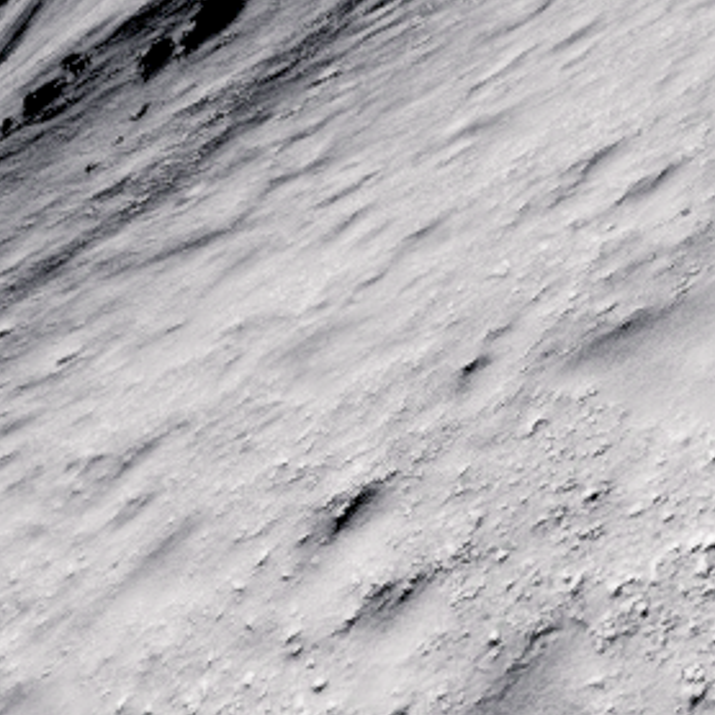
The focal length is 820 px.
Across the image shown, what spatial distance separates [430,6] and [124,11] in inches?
937

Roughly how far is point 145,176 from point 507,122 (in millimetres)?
12289

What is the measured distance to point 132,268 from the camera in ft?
50.9

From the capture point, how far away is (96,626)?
738cm

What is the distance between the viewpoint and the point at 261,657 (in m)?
5.75

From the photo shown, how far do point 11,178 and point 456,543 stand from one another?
2557 cm

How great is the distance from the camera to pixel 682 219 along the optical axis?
629 cm

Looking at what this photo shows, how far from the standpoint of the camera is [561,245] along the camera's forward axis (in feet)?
23.6

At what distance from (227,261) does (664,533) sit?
975 centimetres

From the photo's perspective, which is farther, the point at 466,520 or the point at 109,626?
the point at 109,626

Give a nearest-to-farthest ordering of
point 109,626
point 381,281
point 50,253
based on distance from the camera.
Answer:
1. point 109,626
2. point 381,281
3. point 50,253

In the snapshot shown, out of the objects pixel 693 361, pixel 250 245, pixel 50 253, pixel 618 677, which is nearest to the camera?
pixel 618 677

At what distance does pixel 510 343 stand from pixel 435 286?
1.75m

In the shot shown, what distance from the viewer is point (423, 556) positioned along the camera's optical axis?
5.44 m

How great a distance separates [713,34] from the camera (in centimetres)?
840

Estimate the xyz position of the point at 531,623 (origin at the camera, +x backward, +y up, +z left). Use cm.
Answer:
(-453, -140, -95)

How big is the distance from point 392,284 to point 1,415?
7597 mm

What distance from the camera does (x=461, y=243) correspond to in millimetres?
8521

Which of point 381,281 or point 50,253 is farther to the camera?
point 50,253

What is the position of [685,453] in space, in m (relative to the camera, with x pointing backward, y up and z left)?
(-4.63, -0.53, -1.88)

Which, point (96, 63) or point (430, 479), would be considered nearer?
point (430, 479)

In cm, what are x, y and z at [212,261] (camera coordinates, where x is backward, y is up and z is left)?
(-1353, 163, 231)

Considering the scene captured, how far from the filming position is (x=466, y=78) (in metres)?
12.9
